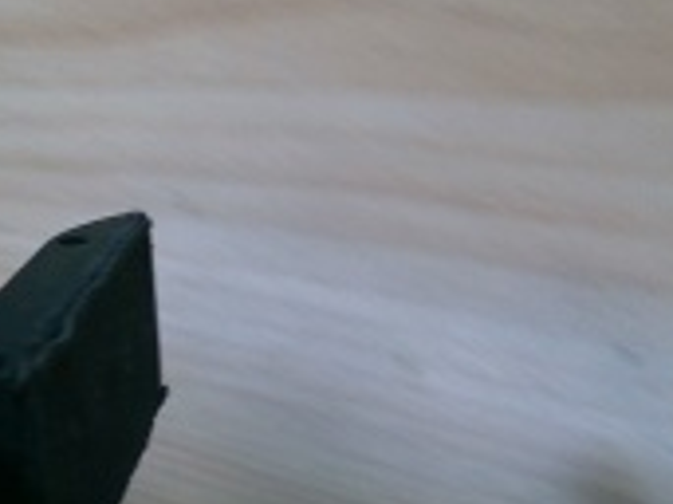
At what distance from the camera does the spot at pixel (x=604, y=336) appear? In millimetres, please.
129 millimetres.

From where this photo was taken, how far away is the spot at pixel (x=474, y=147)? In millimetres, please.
149 millimetres.

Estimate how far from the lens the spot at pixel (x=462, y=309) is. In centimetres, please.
13.3 centimetres.

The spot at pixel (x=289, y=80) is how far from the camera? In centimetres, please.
16.0 centimetres.

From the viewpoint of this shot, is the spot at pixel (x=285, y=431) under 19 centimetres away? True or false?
True.

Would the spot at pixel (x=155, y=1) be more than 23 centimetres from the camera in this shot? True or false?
False.

